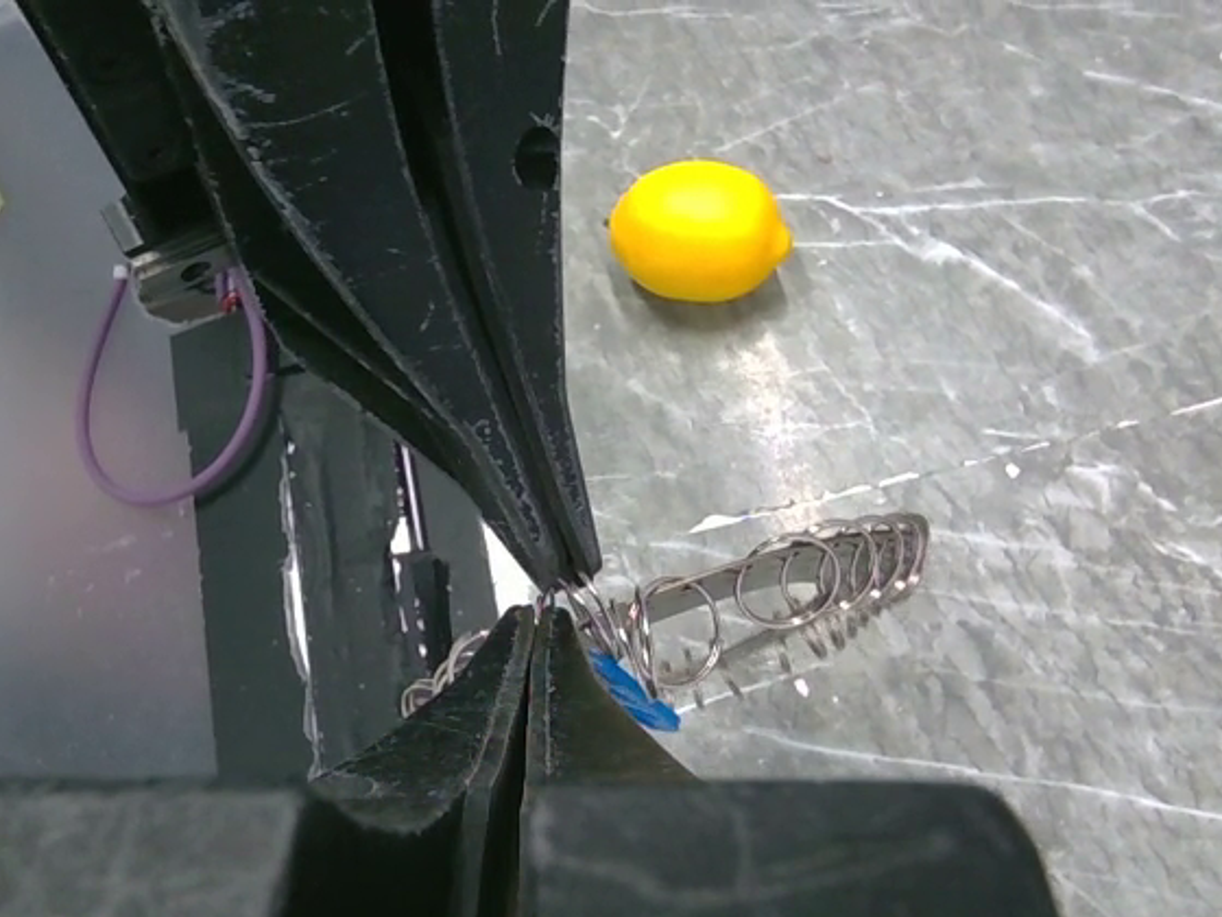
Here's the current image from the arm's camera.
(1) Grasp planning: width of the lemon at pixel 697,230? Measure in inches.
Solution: 3.0
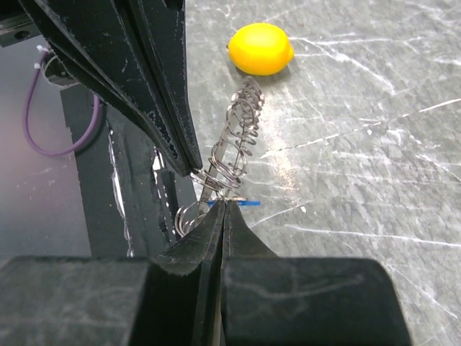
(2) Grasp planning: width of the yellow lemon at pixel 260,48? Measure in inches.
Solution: 3.0
